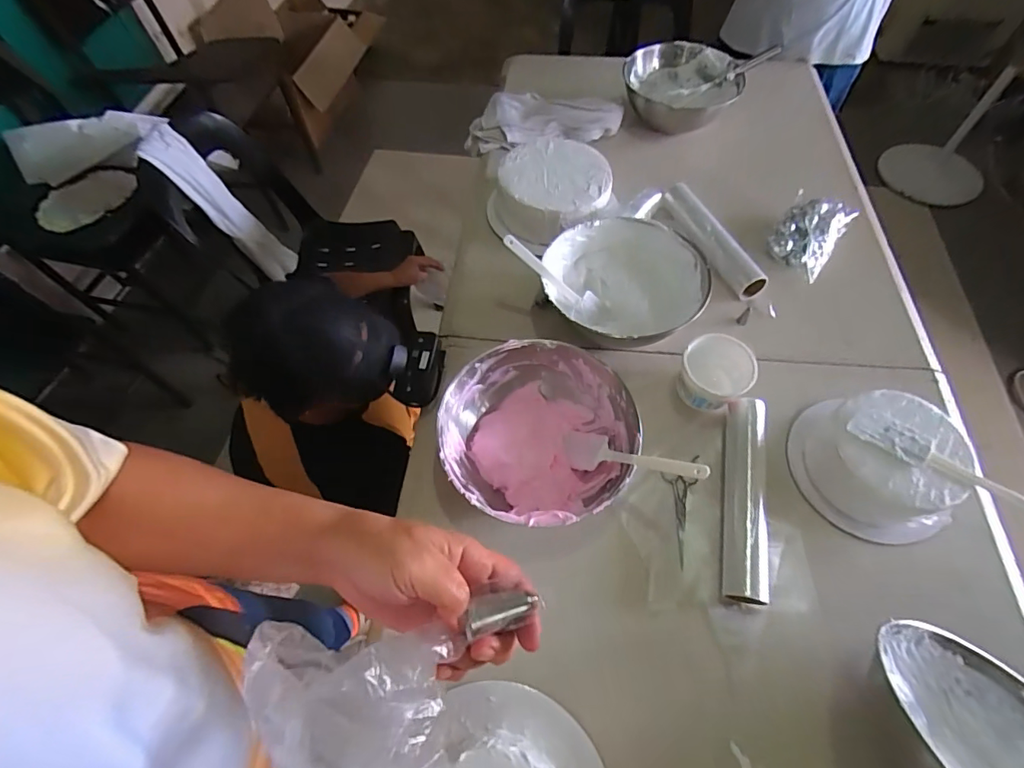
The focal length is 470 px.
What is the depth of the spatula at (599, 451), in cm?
54.9
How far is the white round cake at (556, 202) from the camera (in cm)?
84.0
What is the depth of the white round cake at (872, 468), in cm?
57.5
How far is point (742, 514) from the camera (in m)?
0.571
